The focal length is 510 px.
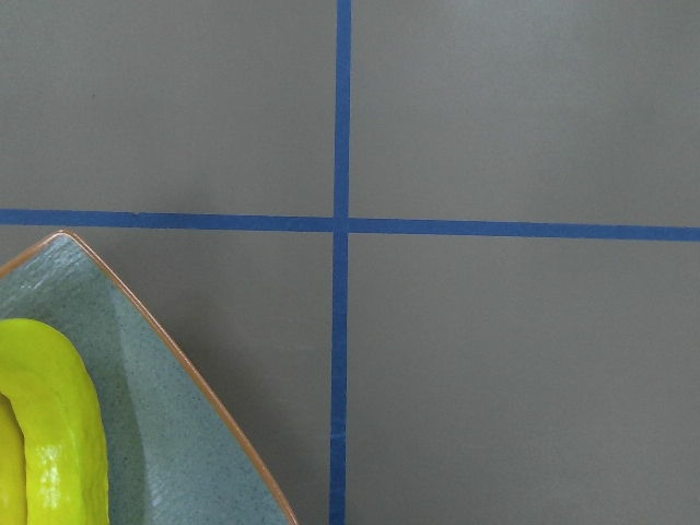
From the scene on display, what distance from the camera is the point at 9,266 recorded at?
263 millimetres

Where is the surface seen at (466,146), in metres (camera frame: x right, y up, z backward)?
(0.081, 0.083, -0.355)

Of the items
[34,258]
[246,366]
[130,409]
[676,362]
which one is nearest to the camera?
[34,258]

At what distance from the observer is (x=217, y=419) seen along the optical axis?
270mm

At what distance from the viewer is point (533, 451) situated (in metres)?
0.341

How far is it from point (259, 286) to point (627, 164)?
274mm

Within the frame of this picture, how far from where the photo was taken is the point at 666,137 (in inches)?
14.54

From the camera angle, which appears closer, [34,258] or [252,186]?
[34,258]

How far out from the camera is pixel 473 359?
34.3 centimetres

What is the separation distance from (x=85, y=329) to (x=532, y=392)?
11.06 inches

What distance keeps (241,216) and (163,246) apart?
0.054m

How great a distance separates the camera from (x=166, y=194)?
0.335 meters

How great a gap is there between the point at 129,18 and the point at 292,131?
134 millimetres

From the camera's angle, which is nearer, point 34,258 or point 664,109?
point 34,258

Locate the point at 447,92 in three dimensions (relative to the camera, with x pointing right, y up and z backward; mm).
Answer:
(69, 121, -358)

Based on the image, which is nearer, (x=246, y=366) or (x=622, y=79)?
(x=246, y=366)

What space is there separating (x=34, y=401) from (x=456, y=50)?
33.7 cm

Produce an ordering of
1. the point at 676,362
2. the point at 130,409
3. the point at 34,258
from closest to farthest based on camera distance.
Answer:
the point at 34,258, the point at 130,409, the point at 676,362

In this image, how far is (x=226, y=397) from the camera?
1.072 ft

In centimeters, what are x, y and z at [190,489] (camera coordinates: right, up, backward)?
(-8.8, -12.4, -28.0)

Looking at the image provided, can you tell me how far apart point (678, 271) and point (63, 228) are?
0.421m

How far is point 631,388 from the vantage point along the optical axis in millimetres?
351

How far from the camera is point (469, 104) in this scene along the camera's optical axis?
358mm
